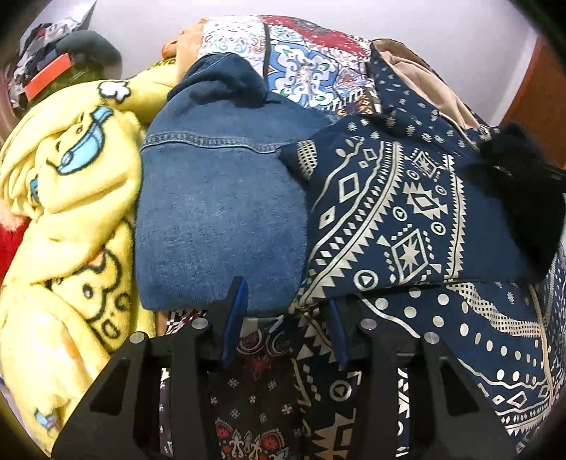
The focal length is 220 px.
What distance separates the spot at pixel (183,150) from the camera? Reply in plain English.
The spot at pixel (183,150) is at a depth of 160 millimeters.
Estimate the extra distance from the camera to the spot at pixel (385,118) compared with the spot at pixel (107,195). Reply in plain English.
The spot at pixel (385,118) sits deeper in the scene than the spot at pixel (107,195), by 82 millimeters.
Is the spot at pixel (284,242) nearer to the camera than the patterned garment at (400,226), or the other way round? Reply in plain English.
Comparing the patterned garment at (400,226) and the spot at pixel (284,242), the smaller distance from the camera belongs to the patterned garment at (400,226).
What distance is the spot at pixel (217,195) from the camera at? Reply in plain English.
From the lens, the spot at pixel (217,195) is about 150 millimeters away.
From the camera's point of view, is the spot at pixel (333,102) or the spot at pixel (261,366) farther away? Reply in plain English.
Ranking the spot at pixel (261,366) and the spot at pixel (333,102) by depth, the farther comes out as the spot at pixel (333,102).
